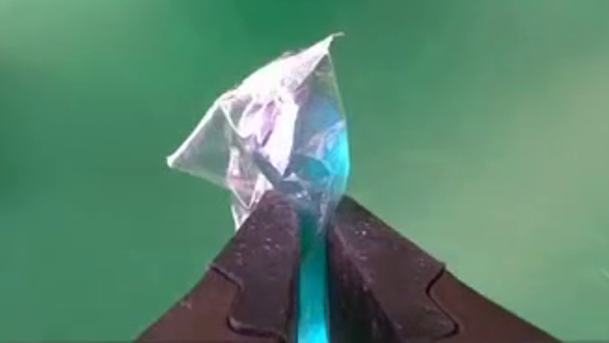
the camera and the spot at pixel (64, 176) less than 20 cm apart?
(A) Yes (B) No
B
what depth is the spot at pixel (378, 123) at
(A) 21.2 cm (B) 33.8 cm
B
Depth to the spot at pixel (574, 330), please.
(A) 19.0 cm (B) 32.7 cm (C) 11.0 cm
B
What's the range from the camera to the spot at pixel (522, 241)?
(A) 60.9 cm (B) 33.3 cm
B
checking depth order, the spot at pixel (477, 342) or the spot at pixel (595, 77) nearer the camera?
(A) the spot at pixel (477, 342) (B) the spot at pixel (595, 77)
A
